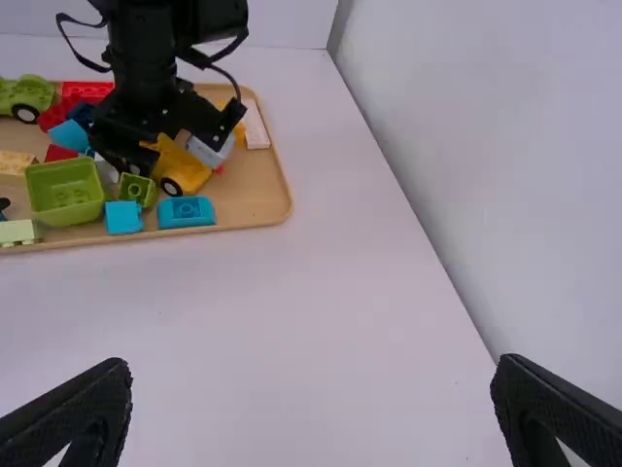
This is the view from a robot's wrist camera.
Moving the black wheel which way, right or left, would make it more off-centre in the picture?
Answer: left
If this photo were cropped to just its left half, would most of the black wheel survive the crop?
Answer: yes
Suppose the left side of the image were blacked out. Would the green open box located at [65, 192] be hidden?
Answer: yes
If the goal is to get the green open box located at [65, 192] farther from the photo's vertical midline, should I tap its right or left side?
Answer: right
